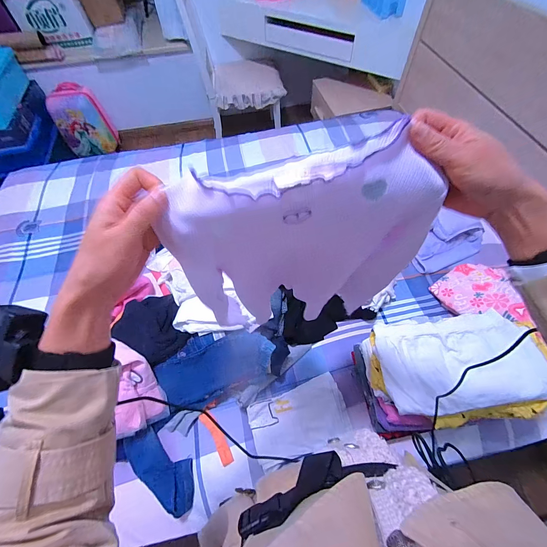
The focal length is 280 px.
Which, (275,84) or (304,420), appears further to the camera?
(275,84)

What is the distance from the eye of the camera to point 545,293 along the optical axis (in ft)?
0.816

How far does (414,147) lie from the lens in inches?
9.67

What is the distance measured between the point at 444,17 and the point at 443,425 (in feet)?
4.896

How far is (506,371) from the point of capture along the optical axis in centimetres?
59.6

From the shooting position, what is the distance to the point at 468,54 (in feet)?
3.528

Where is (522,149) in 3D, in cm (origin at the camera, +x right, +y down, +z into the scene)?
(84.9, -42.2, 95.2)

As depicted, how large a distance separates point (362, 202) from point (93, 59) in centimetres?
245.9

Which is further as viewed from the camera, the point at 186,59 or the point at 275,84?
the point at 186,59

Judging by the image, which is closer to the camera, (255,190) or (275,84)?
(255,190)

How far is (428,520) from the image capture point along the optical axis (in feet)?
0.666

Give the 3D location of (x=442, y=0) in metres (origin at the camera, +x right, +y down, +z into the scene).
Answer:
(0.672, -1.085, 1.110)

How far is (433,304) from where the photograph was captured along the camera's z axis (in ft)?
2.975

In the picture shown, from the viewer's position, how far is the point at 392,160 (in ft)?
0.821

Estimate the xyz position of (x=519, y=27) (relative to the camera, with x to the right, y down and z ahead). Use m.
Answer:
(0.792, -0.794, 0.900)

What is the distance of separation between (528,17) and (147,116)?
2261 millimetres

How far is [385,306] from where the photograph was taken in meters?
0.931

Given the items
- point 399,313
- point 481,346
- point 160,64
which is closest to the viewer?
point 481,346

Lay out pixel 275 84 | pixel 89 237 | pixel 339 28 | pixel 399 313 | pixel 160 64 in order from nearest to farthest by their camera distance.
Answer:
1. pixel 89 237
2. pixel 399 313
3. pixel 339 28
4. pixel 275 84
5. pixel 160 64

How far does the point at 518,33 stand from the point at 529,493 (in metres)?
1.676

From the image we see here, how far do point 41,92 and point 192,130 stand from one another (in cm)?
100.0

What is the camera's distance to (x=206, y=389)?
0.751 m

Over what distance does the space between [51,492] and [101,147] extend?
246.2cm
